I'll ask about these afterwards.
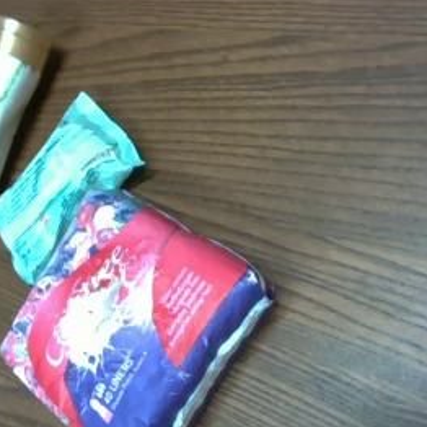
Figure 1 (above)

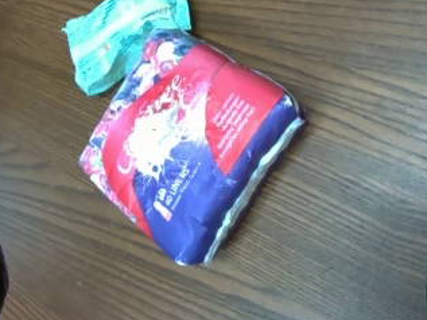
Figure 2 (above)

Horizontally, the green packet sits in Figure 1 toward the left.
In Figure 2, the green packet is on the left.
